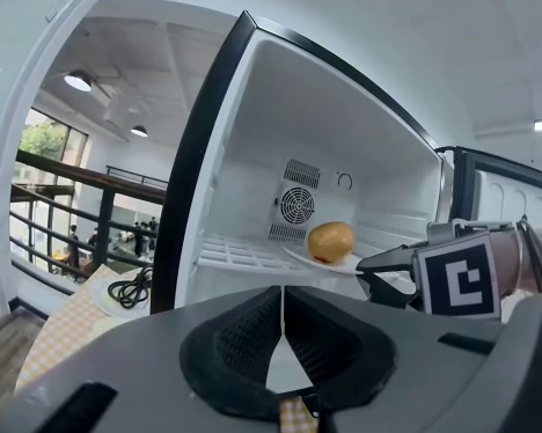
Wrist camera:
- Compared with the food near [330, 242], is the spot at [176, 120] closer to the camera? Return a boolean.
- false
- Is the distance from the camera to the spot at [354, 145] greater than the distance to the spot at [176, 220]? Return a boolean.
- true
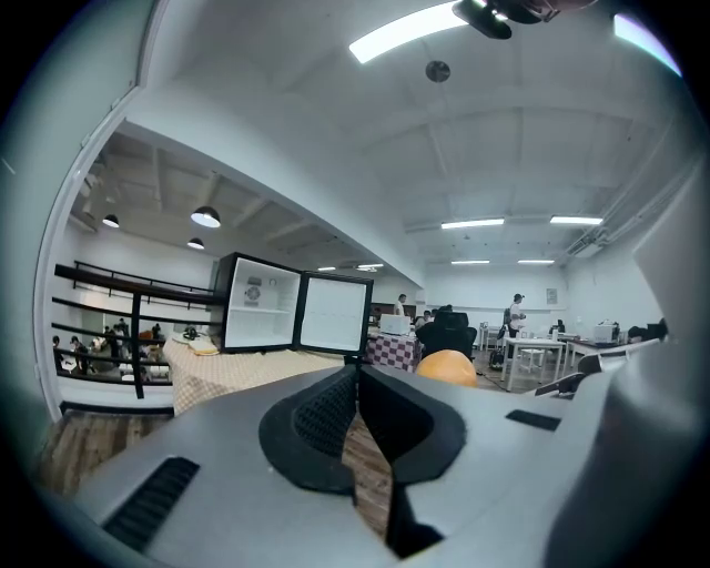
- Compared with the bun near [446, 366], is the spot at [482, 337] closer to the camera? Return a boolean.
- false
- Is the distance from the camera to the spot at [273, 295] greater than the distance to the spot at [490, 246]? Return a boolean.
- false
